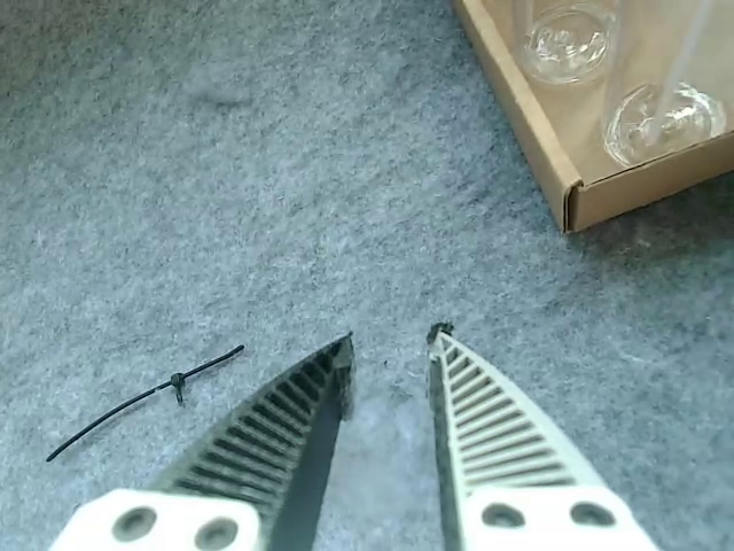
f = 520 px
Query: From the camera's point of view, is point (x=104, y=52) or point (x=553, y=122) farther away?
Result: Point (x=104, y=52)
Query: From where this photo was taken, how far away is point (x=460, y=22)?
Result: Approximately 22.6 centimeters
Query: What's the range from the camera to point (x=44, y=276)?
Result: Approximately 27.5 centimeters
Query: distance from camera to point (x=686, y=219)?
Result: Approximately 17.6 centimeters
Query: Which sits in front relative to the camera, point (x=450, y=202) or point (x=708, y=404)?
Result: Point (x=708, y=404)
